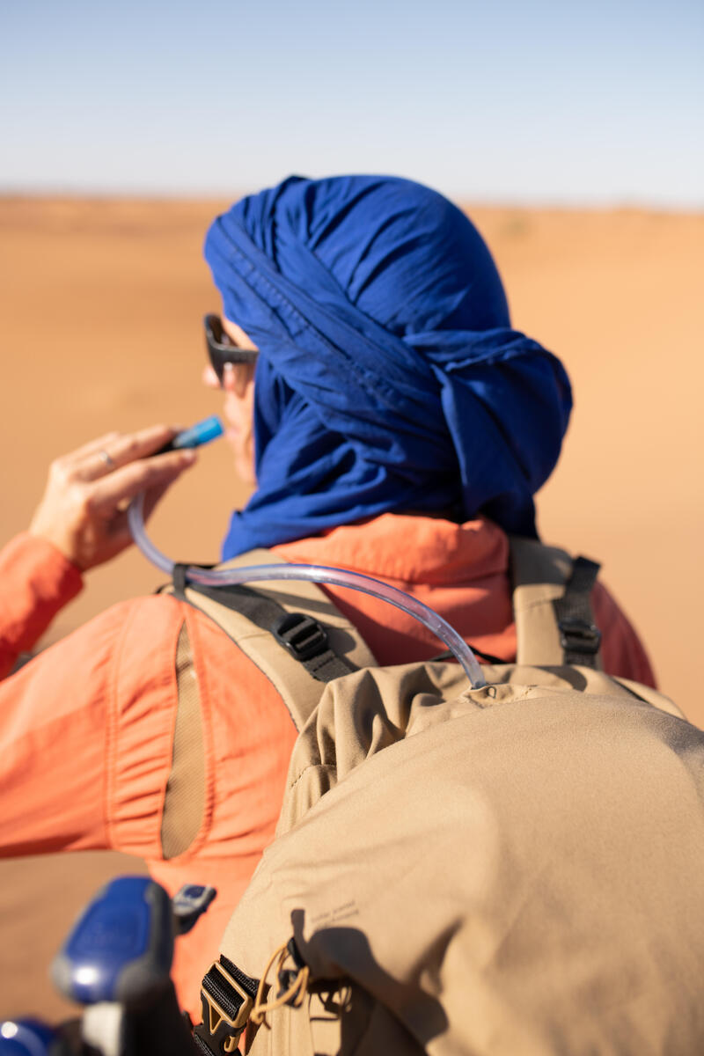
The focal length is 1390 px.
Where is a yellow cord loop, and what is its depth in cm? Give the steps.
Location: (287, 994)
Opposite edges: (258, 1024), (287, 943)
Size in the image = sqrt((287 - 258)**2 + (1024 - 943)**2) = 86 px
Actual size ~ 4.9 cm
Distance = focal length * actual size / size in the image = 1390 * 4.9 / 86 = 79.2 cm
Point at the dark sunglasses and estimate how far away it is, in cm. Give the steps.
Location: (223, 348)
Opposite edges: (204, 318), (234, 363)
Size in the image = sqrt((234 - 204)**2 + (363 - 318)**2) = 54 px
Actual size ~ 4.8 cm
Distance = focal length * actual size / size in the image = 1390 * 4.8 / 54 = 123.6 cm
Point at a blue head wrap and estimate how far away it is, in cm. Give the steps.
Location: (382, 360)
Opposite edges: (278, 186), (524, 534)
Size in the image = sqrt((524 - 278)**2 + (534 - 186)**2) = 426 px
Actual size ~ 34.9 cm
Distance = focal length * actual size / size in the image = 1390 * 34.9 / 426 = 113.9 cm
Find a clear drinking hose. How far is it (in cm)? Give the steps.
Location: (318, 577)
Opposite edges: (131, 530), (473, 654)
Size in the image = sqrt((473 - 131)**2 + (654 - 530)**2) = 364 px
Actual size ~ 27.2 cm
Distance = focal length * actual size / size in the image = 1390 * 27.2 / 364 = 103.9 cm
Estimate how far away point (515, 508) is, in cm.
122.8
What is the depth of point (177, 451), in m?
1.345
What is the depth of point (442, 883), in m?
0.777
